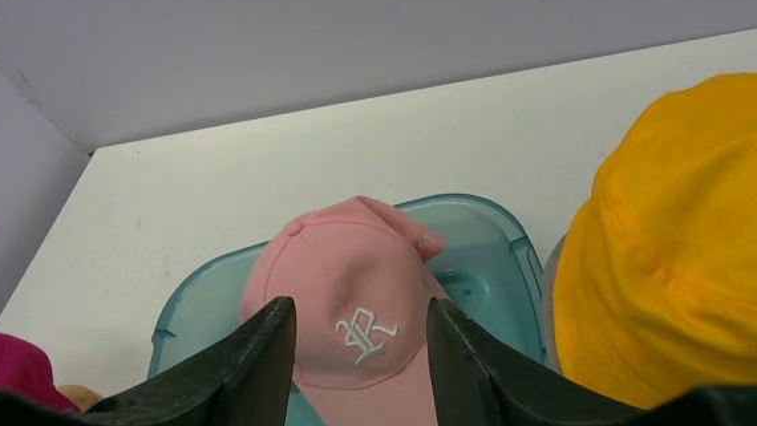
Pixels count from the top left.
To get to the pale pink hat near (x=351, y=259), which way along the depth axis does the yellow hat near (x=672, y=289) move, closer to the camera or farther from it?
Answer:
farther
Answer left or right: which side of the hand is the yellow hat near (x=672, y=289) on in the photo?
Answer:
right
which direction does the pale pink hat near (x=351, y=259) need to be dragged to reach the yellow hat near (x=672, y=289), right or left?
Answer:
right
